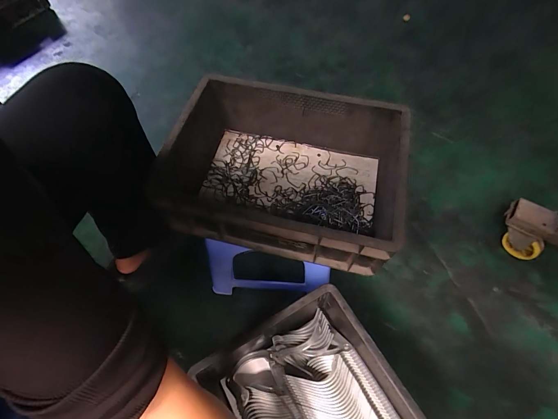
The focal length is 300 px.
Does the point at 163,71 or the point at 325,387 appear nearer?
the point at 325,387

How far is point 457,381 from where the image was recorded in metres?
0.599

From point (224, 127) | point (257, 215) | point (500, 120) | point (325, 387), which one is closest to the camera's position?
point (257, 215)

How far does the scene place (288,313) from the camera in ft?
1.495

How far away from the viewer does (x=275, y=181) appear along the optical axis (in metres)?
0.541

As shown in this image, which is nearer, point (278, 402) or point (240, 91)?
point (278, 402)

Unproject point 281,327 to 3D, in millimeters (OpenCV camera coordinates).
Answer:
(4, 200, 516)

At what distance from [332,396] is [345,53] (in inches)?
42.26

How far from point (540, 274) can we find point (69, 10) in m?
1.876

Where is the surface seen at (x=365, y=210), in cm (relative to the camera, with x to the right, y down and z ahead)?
(14.2, 0.2, 49.9)

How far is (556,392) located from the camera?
0.579 m

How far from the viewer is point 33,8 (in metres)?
1.290

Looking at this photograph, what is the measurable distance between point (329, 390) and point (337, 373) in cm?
2.5

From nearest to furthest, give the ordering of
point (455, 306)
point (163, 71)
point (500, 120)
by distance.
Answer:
point (455, 306) < point (500, 120) < point (163, 71)

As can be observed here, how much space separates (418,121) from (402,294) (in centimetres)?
58.7

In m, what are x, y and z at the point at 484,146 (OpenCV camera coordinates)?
(0.577, -0.178, 0.855)

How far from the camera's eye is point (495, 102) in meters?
0.895

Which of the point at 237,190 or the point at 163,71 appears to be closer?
the point at 237,190

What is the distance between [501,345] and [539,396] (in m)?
0.096

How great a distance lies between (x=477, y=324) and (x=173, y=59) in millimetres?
1292

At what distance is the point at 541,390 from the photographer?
0.580 m

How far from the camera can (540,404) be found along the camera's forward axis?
1.867 feet

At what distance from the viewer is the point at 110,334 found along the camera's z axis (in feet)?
0.638
